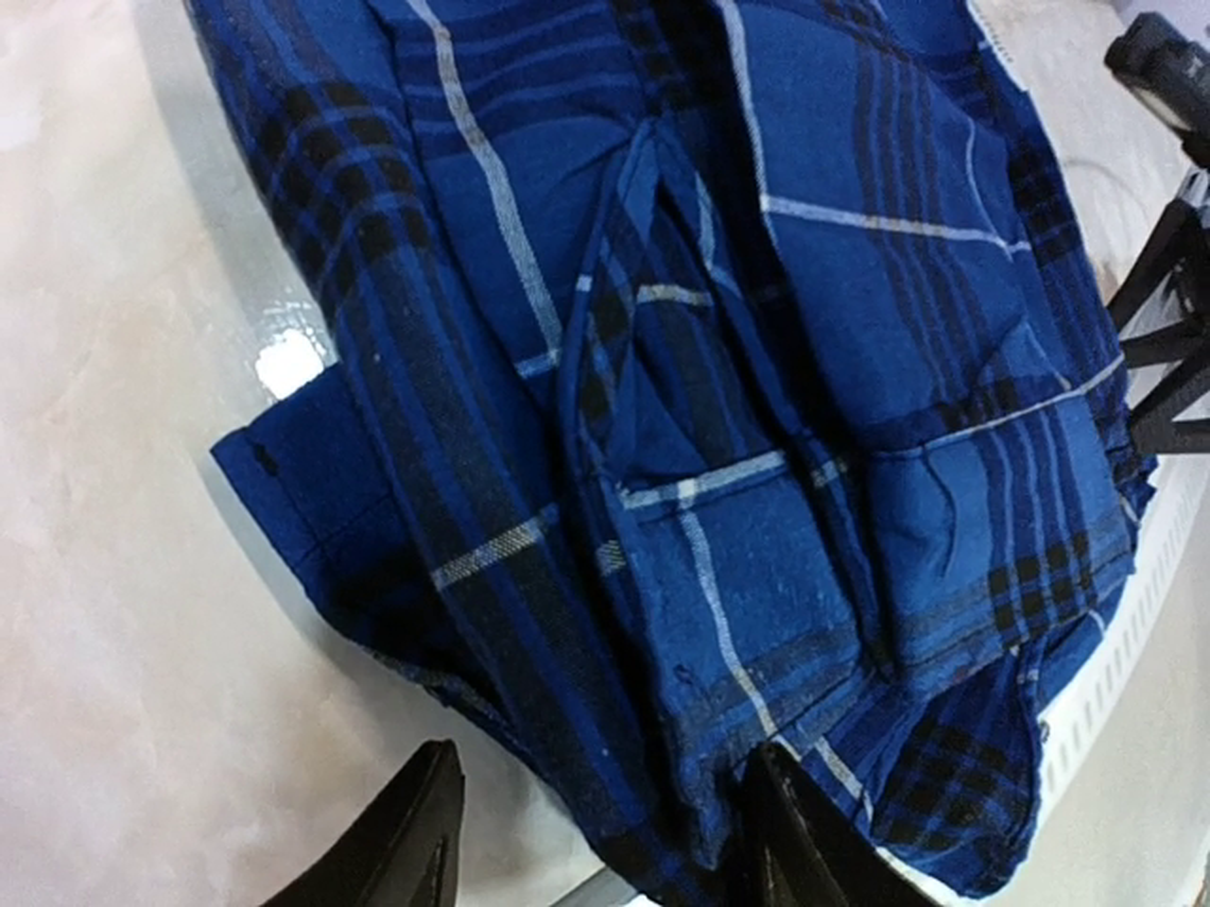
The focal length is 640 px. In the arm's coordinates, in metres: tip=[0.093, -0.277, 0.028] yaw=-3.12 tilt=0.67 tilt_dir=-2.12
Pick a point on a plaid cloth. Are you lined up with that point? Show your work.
Plaid cloth: at (711, 443)
Spot straight below the gripper: (602, 775)
Offset right in the image: about 0.022 m
Offset up in the image: about 0.055 m
Image right, in the arm's axes = (cos(yaw), sin(yaw)) = (cos(-3.12), sin(-3.12)) = (-1.000, -0.022)
Image up, in the arm's axes = (-sin(yaw), cos(yaw)) = (0.022, -1.000)
Move = offset right * image right + offset up * image up = 0.022 * (-1.000, -0.022) + 0.055 * (0.022, -1.000) = (-0.021, -0.055) m
Goal = tip + move = (0.093, -0.277) + (-0.021, -0.055) = (0.072, -0.332) m
Distance to move = sqrt((-0.021)^2 + (-0.055)^2) = 0.059 m
Lined up (within 0.02 m)? 0.059 >= 0.02, so no
